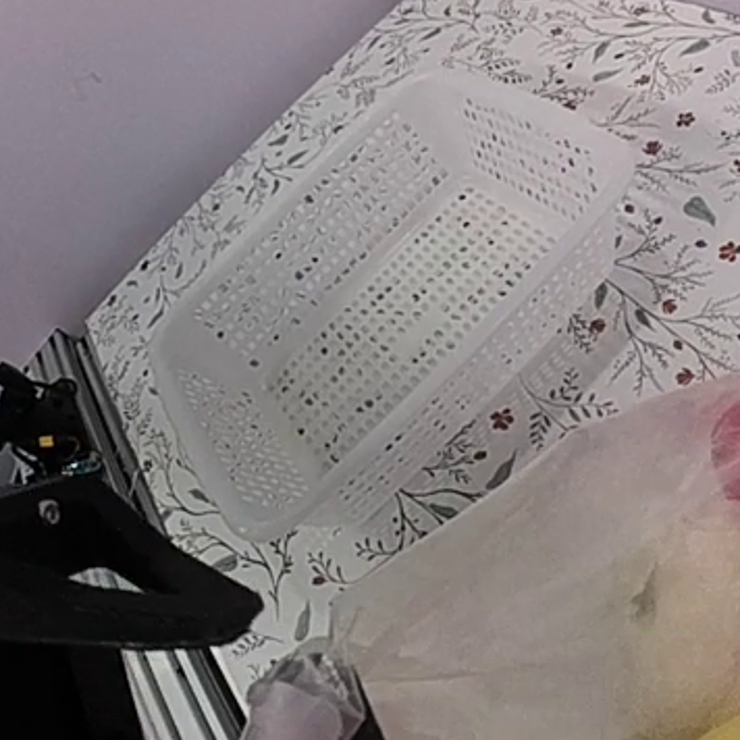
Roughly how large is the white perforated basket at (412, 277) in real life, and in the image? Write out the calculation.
Physical span: about 34.9 cm
Edge pixels: (202, 482), (574, 117)
Span in pixels = sqrt((574 - 202)^2 + (482 - 117)^2) = 521 px
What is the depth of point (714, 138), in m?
0.482
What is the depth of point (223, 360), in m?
0.634
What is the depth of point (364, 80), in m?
0.832
